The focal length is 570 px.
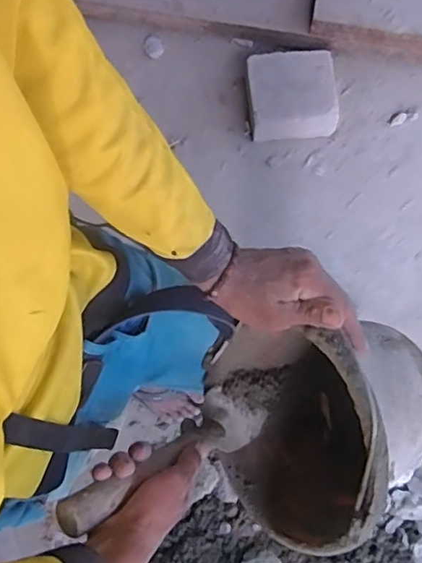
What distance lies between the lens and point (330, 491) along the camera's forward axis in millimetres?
620

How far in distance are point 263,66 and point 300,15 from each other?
0.616 feet

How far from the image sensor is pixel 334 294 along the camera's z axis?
1.551 ft

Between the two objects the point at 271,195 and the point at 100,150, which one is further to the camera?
the point at 271,195

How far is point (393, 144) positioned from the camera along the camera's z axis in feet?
4.561

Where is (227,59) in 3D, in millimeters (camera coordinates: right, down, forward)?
(42, -537, 1403)

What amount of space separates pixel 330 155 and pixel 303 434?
902 millimetres

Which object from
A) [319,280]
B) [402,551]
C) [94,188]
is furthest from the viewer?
[402,551]

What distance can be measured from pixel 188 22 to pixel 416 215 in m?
0.717

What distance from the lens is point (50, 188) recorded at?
1.204 feet

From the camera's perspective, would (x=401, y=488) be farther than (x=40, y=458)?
Yes

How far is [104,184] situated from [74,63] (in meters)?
0.085

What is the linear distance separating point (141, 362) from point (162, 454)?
0.094 meters

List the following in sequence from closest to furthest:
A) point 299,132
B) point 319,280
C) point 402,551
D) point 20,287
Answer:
point 20,287 < point 319,280 < point 402,551 < point 299,132

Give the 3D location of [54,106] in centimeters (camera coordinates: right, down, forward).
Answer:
(-10.1, -11.2, 37.5)

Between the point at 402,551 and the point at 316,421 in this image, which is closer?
the point at 316,421

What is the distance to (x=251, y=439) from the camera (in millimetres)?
638

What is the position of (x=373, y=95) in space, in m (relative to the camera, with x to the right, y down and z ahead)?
(0.398, -0.453, 1.397)

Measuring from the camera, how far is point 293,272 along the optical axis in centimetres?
46.6

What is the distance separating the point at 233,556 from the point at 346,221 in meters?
0.821

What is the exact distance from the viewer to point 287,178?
1.407 metres

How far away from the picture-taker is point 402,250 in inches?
53.90

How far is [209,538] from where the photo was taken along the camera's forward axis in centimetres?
116.7
